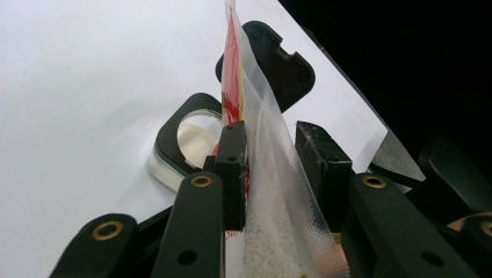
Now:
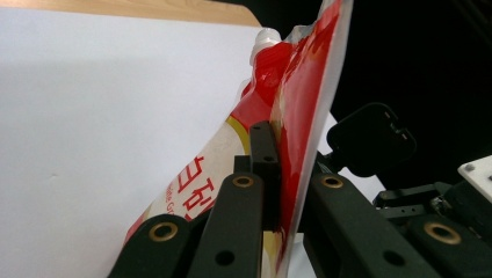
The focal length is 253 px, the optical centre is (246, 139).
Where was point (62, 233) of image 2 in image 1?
out of view
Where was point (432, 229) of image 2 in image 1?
on the gripper
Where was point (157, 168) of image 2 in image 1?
[27, 143]
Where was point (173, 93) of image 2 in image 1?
[49, 51]
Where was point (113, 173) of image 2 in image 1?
out of view
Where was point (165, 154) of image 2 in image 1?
[38, 126]
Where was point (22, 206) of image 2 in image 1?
out of view
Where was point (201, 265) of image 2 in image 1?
on the gripper
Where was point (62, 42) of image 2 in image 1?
out of view
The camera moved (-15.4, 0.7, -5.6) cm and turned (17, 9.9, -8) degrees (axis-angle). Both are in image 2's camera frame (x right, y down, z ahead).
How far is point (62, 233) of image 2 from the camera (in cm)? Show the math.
Match in image 1: out of view, so can't triangulate
Depth by eye ≈ 17.1 cm
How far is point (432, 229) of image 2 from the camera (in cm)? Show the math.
Match in image 1: it moves with the camera, so can't triangulate
Depth by eye ≈ 5.7 cm
